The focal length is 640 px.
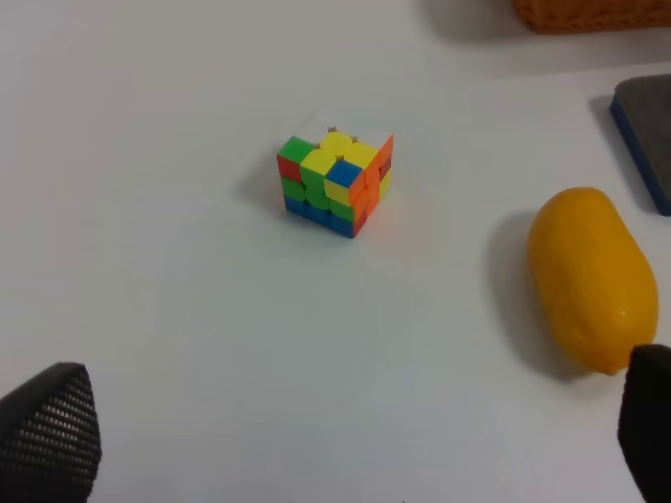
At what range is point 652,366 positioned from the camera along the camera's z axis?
0.107 metres

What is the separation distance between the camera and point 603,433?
10.03 inches

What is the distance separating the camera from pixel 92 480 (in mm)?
121

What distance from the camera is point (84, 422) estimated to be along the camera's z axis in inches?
4.66

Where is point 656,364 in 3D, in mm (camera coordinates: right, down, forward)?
(53, 18, 106)

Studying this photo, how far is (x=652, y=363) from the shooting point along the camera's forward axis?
0.107 m

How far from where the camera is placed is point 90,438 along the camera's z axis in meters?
0.121

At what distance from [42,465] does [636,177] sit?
296 mm

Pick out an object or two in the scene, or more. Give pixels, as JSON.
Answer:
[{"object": "mango", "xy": [593, 278]}]

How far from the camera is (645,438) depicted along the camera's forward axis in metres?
0.110

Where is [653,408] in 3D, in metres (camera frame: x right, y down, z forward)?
(0.052, 0.026, 0.107)

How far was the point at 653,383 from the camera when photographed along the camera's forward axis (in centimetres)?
10.6
